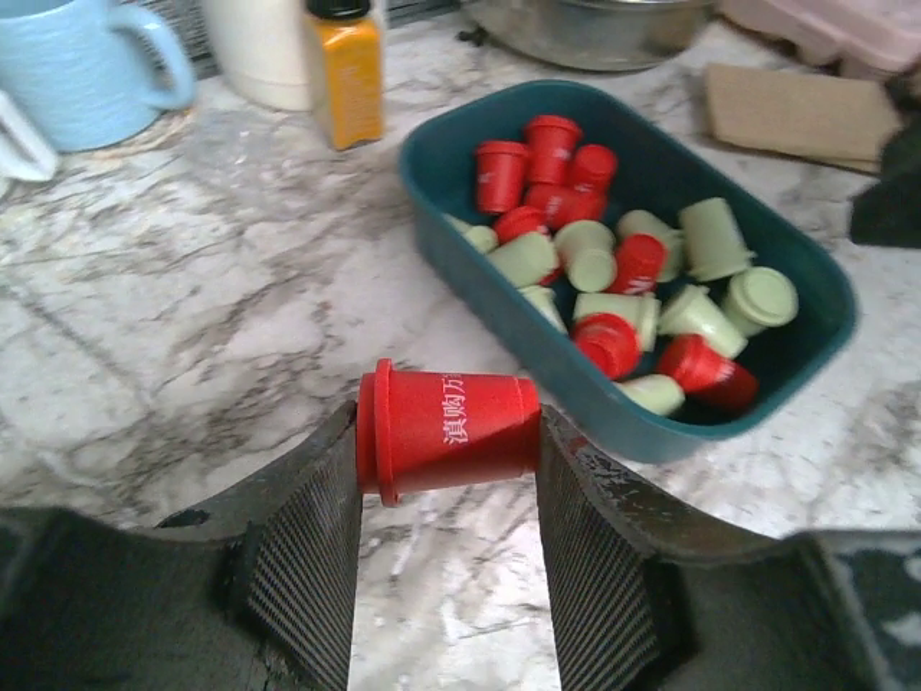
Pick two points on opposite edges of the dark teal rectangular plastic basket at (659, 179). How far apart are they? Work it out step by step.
Real span: about 16.4 cm
Edge pixels: (509, 351), (707, 166)
Apparent span = sqrt((707 - 509)^2 + (351 - 166)^2) = 271 px
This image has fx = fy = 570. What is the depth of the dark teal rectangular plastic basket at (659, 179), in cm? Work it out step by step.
Depth = focal length * real span / apparent span = 570 * 16.4 / 271 = 34.5 cm
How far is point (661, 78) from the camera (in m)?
0.500
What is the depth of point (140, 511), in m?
0.264
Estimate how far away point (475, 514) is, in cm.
27.6
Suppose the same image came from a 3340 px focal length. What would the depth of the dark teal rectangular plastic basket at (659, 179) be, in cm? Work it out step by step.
Depth = focal length * real span / apparent span = 3340 * 16.4 / 271 = 202.1 cm
